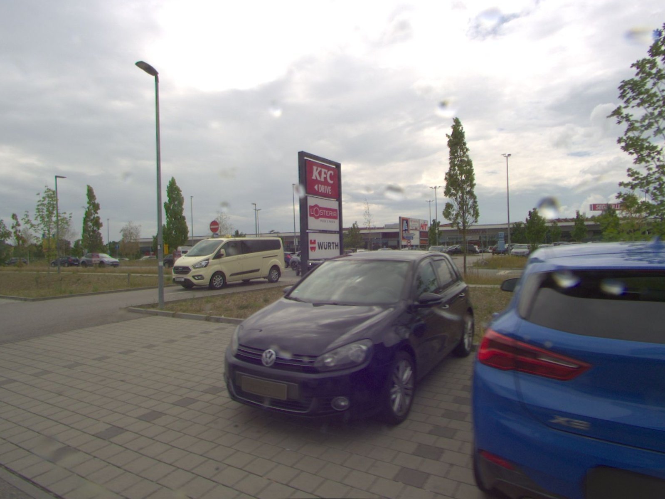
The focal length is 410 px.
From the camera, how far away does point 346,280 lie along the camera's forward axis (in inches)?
226

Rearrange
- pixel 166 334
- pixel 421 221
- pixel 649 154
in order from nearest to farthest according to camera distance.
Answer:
pixel 166 334 < pixel 649 154 < pixel 421 221

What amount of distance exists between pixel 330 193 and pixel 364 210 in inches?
1204

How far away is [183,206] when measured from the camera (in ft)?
99.1

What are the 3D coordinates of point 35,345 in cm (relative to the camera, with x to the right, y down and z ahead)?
(-498, 154, 676)

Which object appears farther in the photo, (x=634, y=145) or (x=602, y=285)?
(x=634, y=145)

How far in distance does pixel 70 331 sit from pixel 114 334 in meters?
1.07

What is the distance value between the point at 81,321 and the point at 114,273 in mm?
19823

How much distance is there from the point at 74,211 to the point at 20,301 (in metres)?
12.4

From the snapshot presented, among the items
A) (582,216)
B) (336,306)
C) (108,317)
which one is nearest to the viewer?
(336,306)

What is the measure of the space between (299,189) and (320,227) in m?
1.52

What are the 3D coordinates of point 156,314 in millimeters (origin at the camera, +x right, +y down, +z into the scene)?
(-4220, 1497, 9735)

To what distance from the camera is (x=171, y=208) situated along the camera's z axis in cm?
2976

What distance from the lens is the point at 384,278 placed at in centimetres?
641

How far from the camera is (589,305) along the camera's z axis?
2.13m

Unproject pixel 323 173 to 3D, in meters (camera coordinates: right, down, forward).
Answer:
(-0.33, -2.53, 14.17)

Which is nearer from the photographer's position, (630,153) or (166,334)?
(166,334)

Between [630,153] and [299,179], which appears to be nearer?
[630,153]

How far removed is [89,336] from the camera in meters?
7.40

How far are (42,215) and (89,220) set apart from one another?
13.7 metres

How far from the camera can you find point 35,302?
1274 centimetres

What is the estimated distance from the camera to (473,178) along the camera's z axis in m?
18.5

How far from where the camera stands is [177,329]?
7859 millimetres
